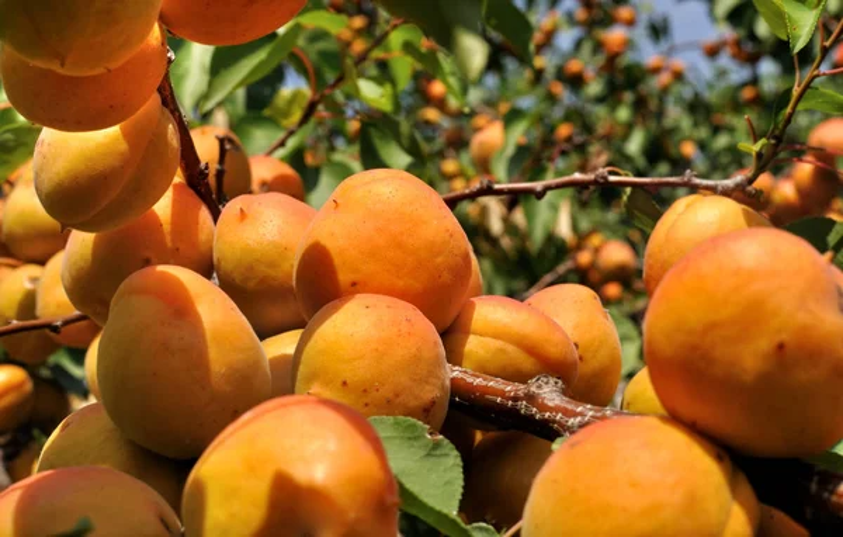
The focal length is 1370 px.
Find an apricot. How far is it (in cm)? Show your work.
Pixel: (177, 361)
Edge pixels: (159, 266), (195, 456)
Size in the image = √((195 − 159)² + (456 − 266)²) = 193 px
Actual size ≈ 4.6 cm
Depth = focal length × actual size / size in the image = 1370 × 4.6 / 193 = 32.7 cm
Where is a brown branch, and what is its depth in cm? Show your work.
Pixel: (330, 89)
Edge pixels: (267, 153), (399, 18)
Size in the image = √((399 − 267)² + (153 − 18)²) = 189 px
Actual size ≈ 8.1 cm
Depth = focal length × actual size / size in the image = 1370 × 8.1 / 189 = 58.7 cm
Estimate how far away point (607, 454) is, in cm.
28.8
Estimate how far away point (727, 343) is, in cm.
28.5
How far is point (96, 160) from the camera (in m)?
0.35
